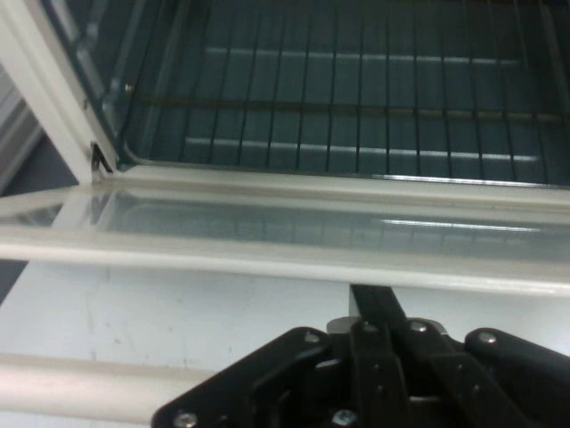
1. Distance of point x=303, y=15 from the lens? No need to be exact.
542 millimeters.
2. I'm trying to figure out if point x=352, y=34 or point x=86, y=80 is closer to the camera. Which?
Point x=86, y=80.
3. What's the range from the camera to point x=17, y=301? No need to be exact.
401 millimeters.
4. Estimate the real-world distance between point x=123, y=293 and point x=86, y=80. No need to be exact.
154 millimeters.
